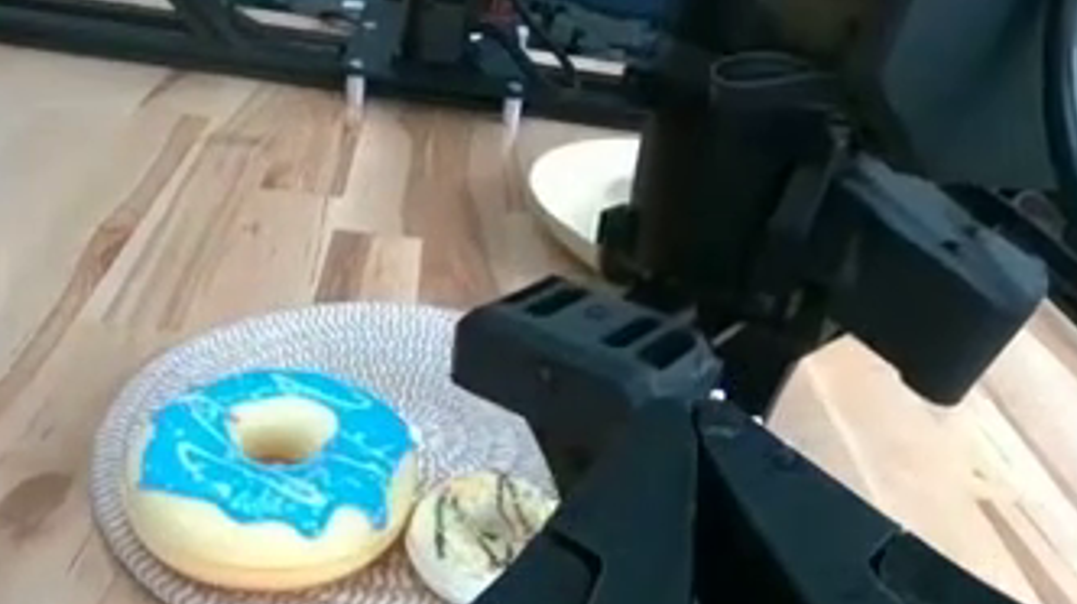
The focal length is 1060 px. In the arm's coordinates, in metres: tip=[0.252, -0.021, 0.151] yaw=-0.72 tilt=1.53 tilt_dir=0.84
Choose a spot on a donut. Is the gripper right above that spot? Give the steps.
Donut: at (274, 453)
Spot straight below the gripper: below the image
Gap right in the image ≈ -0.087 m
Gap up in the image ≈ 0.175 m
Image right, in the arm's axes = (cos(yaw), sin(yaw)) = (cos(-0.72), sin(-0.72)) = (0.752, -0.659)
Image up, in the arm's axes = (-sin(yaw), cos(yaw)) = (0.659, 0.752)
Move = gap right * image right + gap up * image up = -0.087 * (0.752, -0.659) + 0.175 * (0.659, 0.752) = (0.050, 0.189) m
New position = tip + move = (0.252, -0.021) + (0.050, 0.189) = (0.302, 0.168) m
Length of the move = sqrt(0.050^2 + 0.189^2) = 0.196 m
Lined up (within 0.02 m)? 0.196 >= 0.02, so no
